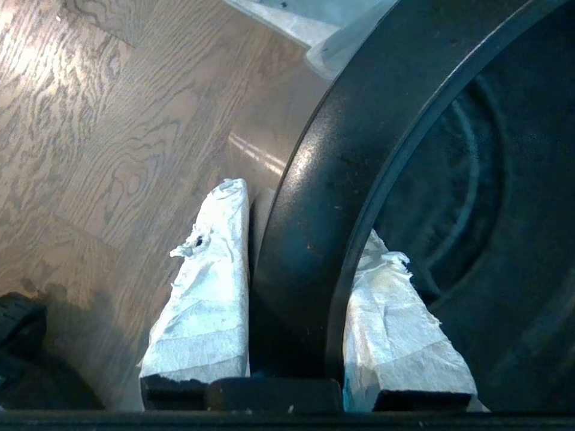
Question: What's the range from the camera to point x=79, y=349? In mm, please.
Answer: 673 millimeters

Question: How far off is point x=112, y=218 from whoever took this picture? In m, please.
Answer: 0.646 meters

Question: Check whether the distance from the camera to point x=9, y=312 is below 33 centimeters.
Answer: no

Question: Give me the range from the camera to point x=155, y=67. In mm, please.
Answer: 620 millimeters

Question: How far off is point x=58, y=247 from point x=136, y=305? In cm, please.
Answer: 17.3 centimeters

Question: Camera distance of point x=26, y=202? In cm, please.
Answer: 63.5 centimeters

